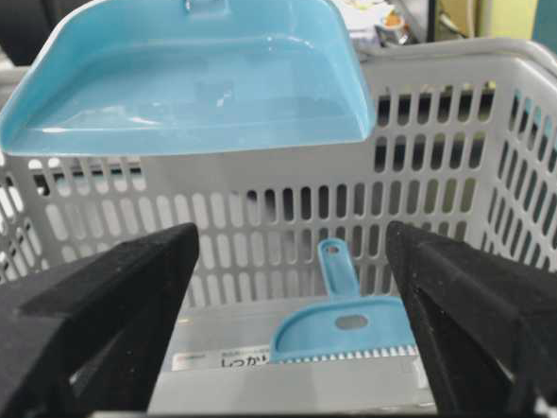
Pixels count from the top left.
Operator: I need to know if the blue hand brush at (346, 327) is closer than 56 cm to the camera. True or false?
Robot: True
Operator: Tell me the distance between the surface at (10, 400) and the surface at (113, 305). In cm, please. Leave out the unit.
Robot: 3.3
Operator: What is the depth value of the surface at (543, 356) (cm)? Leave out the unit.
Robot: 8.4
